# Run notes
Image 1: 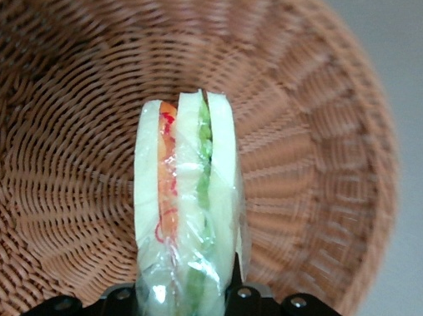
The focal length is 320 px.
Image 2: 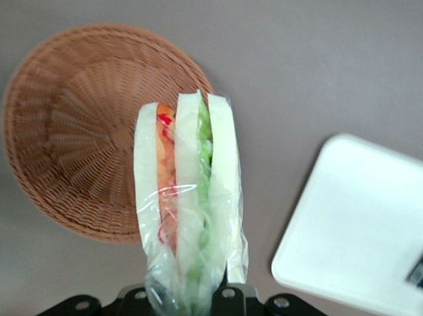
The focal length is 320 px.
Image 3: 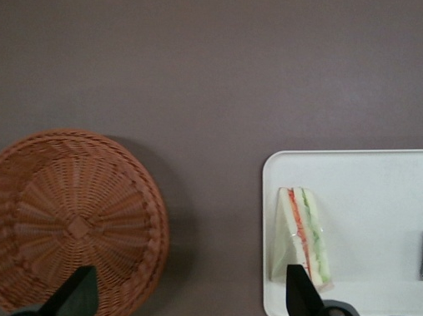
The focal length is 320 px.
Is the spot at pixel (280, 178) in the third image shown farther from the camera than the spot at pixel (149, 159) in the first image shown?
Yes
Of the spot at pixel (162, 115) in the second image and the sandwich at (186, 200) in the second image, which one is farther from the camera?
spot at pixel (162, 115) in the second image
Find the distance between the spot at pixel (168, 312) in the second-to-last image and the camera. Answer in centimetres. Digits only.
11.7
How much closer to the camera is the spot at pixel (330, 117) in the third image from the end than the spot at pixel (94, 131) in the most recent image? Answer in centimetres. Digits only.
31.2
